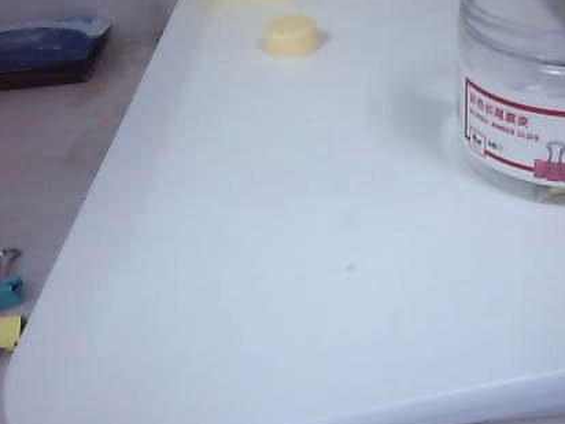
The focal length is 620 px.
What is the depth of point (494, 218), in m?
0.245
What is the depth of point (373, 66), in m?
0.355
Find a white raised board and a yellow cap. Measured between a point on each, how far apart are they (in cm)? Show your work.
White raised board: pixel (322, 286), depth ≈ 22.8 cm
Yellow cap: pixel (291, 34), depth ≈ 37.1 cm
Offset across the image ≈ 14.6 cm
Depth offset = 37.1 − 22.8 = 14.3 cm
Straight-line distance = √(offset across the image² + depth offset²) = √(14.6² + 14.3²) = 20.4 cm
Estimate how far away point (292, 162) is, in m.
0.291
